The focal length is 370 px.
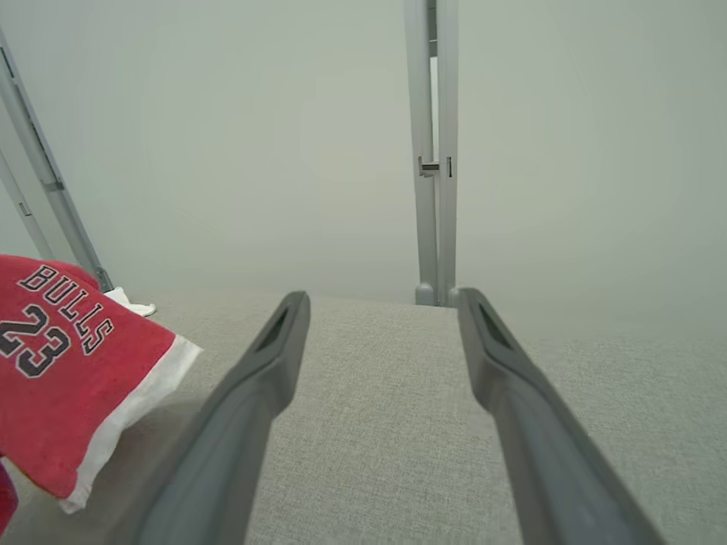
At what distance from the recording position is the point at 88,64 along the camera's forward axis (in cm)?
83.5

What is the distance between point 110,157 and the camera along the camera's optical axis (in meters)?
0.936

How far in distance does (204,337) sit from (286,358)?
415 mm

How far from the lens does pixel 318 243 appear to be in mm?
832

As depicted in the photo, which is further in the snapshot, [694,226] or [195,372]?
[694,226]

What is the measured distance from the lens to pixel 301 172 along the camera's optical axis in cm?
76.9

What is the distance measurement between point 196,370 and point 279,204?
0.493 meters

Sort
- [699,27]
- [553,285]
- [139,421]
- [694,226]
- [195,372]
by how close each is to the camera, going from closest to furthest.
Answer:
1. [139,421]
2. [195,372]
3. [699,27]
4. [694,226]
5. [553,285]

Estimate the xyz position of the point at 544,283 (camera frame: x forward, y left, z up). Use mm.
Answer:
(681, -334, -20)

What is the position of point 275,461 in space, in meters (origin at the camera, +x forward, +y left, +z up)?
(0.289, 0.067, -0.145)

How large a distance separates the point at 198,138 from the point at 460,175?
1.873 feet

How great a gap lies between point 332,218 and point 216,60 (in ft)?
1.236

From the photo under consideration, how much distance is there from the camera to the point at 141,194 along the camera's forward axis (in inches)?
37.60

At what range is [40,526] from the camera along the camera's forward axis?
268 mm

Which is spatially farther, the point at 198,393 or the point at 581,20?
the point at 581,20

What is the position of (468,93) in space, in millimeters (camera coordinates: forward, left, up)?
(591, -168, 286)

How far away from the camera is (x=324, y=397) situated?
0.341m

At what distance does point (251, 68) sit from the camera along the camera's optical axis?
70.8cm

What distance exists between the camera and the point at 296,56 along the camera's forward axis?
0.669 m

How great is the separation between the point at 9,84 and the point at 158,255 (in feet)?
1.768

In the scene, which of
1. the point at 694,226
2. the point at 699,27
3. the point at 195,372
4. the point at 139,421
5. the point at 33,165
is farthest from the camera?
the point at 33,165

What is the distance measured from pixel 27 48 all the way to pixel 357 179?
88.7 centimetres

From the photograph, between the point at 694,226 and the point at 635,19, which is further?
the point at 694,226
